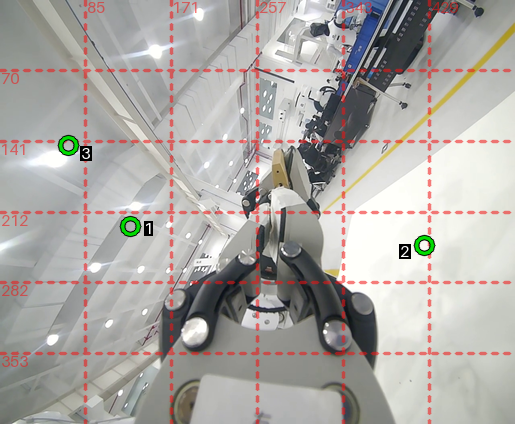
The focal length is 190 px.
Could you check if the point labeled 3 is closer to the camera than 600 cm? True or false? true
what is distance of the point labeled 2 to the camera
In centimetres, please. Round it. 33 cm
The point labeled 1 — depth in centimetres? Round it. 421 cm
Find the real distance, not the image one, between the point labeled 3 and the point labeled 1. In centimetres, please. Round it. 202 cm
